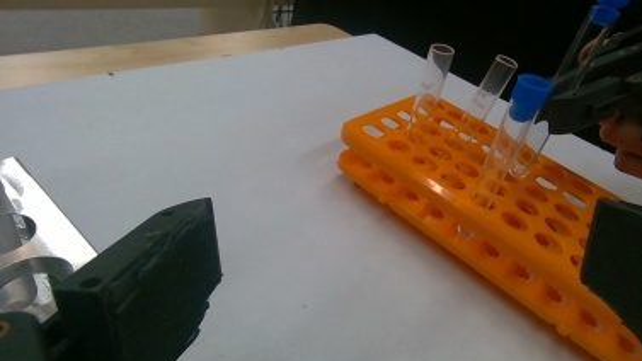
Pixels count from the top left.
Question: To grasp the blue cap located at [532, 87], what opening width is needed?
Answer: Around 15 mm.

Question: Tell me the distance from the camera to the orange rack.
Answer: Around 257 mm.

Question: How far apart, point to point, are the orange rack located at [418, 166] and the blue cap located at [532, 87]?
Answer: Around 96 mm.

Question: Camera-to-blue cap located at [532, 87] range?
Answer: Around 176 mm.

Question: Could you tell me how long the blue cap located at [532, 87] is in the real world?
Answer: Around 24 mm.

